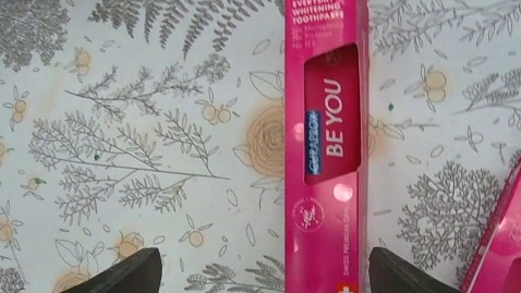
How much approach distance remains between the fingertips and the magenta carton at column 335, row 134? Round it. Say it as you would aloud. three inches
hmm, the magenta carton at column 335, row 134... left of my hand or right? right
